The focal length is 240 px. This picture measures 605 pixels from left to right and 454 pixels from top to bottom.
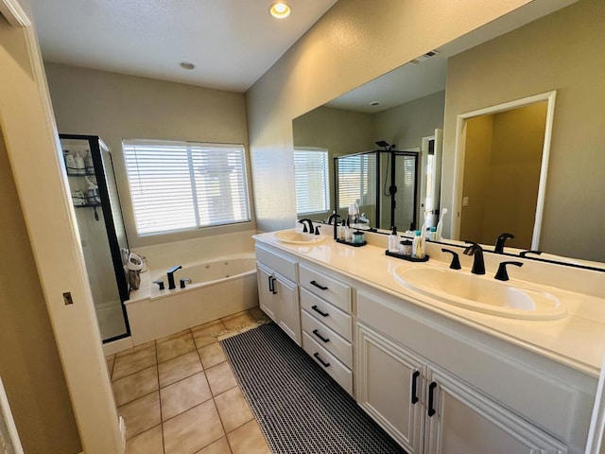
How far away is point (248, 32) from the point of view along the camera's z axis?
6.86 ft

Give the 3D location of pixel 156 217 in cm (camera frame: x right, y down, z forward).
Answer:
(-186, -13, 308)

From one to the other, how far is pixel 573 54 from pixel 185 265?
3.63 m

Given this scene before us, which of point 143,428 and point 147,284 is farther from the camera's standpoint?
point 147,284

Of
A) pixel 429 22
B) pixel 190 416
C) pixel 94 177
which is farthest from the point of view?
pixel 94 177

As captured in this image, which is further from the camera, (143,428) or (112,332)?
(112,332)

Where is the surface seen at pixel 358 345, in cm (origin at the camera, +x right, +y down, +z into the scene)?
(30, 64, 131)

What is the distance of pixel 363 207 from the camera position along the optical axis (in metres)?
1.97

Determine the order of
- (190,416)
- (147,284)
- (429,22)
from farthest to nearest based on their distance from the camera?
(147,284), (190,416), (429,22)

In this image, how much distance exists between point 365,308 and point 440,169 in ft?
2.97

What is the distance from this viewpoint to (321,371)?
71.6 inches

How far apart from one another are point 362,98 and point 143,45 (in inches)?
81.5

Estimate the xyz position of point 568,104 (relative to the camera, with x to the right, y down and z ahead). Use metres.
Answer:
(1.05, -0.48, 0.95)

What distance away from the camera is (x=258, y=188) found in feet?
11.4

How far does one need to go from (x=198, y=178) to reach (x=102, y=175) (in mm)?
1231

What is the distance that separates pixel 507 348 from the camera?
0.75 metres

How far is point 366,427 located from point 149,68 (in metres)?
3.70

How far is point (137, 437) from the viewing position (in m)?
1.41

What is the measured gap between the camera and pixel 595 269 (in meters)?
0.95

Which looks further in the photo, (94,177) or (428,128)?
(94,177)

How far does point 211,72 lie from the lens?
9.05 feet

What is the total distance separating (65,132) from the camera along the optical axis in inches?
99.9

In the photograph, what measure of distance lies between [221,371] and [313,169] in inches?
75.0
